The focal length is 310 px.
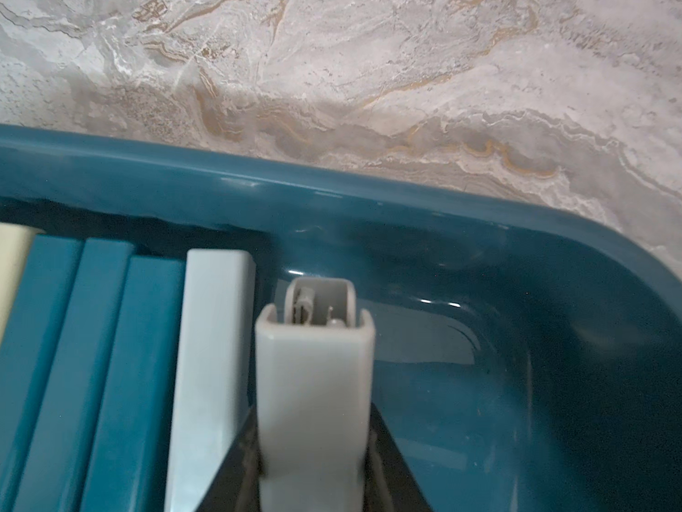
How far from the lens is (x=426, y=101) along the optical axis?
0.176 meters

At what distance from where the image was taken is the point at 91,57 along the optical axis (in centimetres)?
18.7

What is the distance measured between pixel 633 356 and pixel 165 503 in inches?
6.48

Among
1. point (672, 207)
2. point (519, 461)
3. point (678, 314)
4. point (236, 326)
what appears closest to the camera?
point (678, 314)

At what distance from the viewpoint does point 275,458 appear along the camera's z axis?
0.240 ft

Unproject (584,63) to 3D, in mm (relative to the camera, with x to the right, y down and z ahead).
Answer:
(131, -98, 179)

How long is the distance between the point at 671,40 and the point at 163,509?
32.5cm

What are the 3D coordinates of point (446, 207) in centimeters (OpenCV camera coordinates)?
(3.2, -1.4, 9.7)

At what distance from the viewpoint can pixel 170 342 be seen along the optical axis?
12.1 cm

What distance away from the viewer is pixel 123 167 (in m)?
0.102

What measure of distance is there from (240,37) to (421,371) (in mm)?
209

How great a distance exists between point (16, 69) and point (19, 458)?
0.230 m

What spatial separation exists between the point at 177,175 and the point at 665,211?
0.735 ft

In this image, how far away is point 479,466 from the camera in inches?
5.77

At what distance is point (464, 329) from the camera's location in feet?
0.497

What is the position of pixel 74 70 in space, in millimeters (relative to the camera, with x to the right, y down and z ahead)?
(-178, -116, 186)

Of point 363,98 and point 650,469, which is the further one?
point 363,98

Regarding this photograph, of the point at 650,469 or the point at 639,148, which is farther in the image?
the point at 639,148

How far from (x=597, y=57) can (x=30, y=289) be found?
305 mm

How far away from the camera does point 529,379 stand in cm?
14.6

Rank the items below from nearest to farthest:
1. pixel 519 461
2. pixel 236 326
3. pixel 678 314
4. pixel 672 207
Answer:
pixel 678 314
pixel 236 326
pixel 519 461
pixel 672 207

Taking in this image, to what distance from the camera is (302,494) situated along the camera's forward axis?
7.5cm

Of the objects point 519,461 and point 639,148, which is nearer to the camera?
point 519,461
